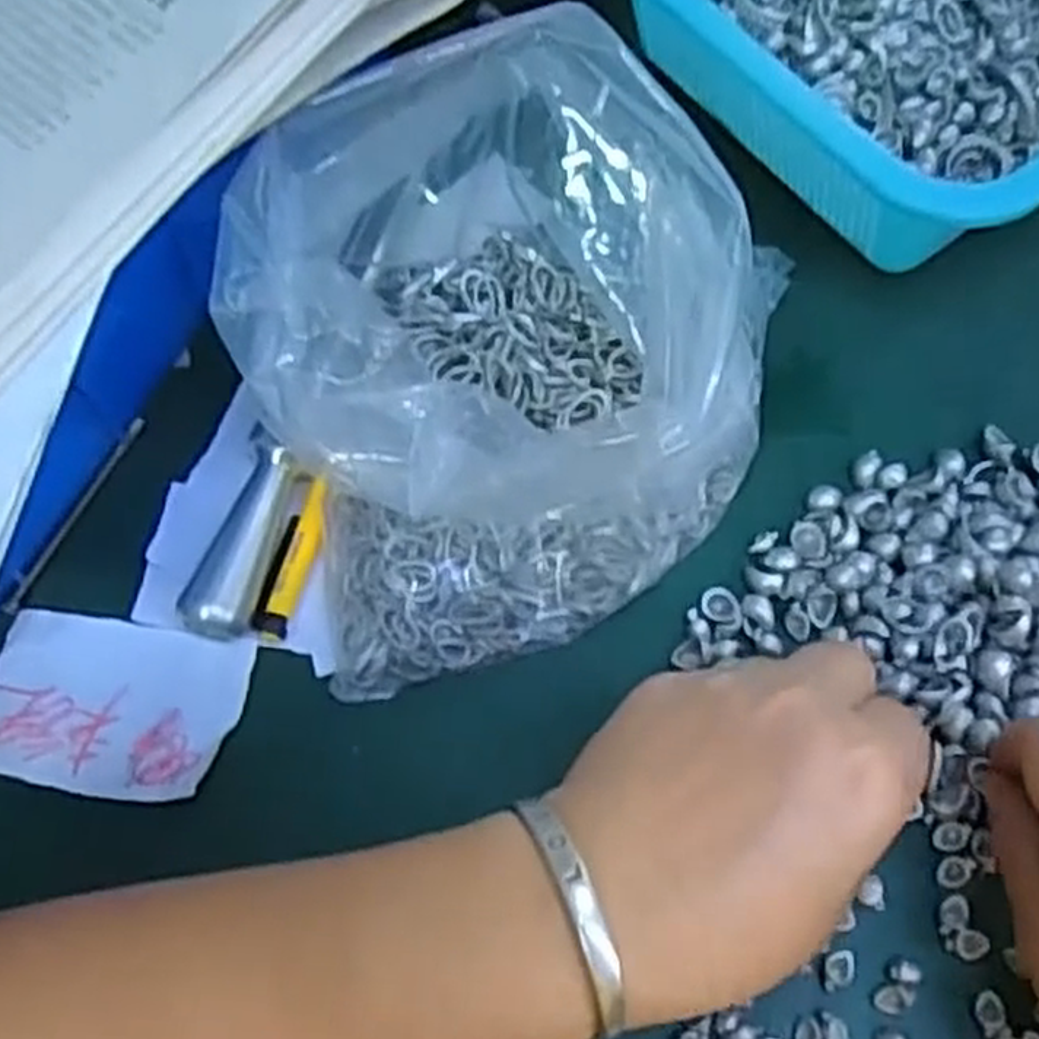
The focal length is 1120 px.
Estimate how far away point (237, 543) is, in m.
0.340
